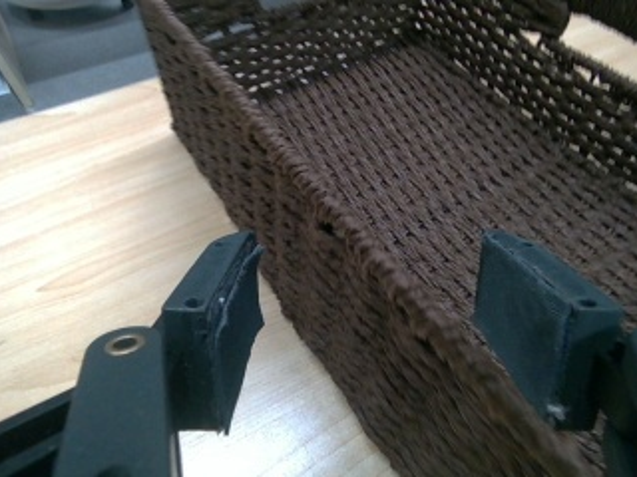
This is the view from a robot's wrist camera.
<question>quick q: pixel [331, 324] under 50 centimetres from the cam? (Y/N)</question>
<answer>Y</answer>
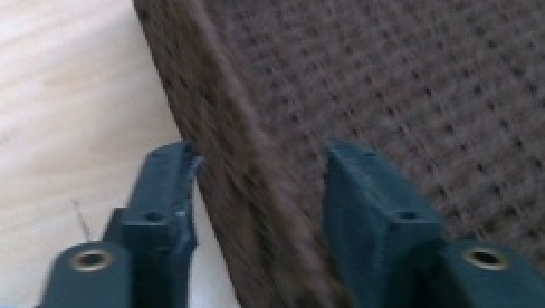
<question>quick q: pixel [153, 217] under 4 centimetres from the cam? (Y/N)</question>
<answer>N</answer>
